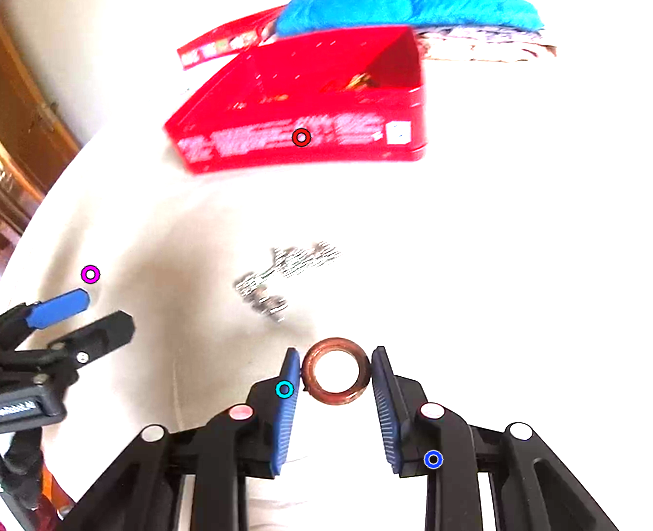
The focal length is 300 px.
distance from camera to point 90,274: 10.2 inches
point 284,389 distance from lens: 3.6 inches
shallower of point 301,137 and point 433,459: Point 433,459
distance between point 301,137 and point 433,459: 9.5 inches
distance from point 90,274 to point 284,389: 12.0 inches
